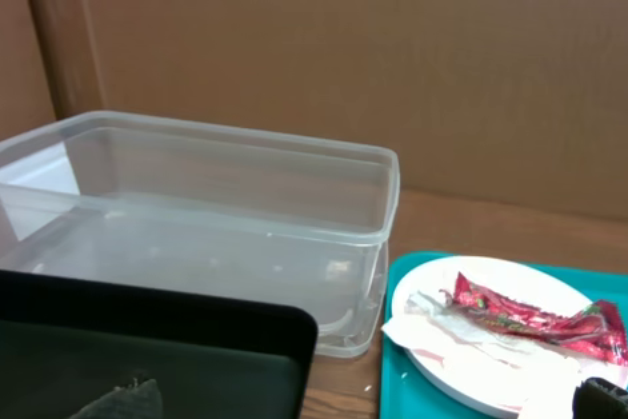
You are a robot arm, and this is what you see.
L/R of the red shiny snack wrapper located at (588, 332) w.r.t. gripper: right
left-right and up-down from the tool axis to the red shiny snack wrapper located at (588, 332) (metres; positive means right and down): (+0.155, +0.120)
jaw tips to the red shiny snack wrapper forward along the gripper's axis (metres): 0.175
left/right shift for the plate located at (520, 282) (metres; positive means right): +0.144
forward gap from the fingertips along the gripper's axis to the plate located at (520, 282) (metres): 0.282
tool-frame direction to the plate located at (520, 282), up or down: down
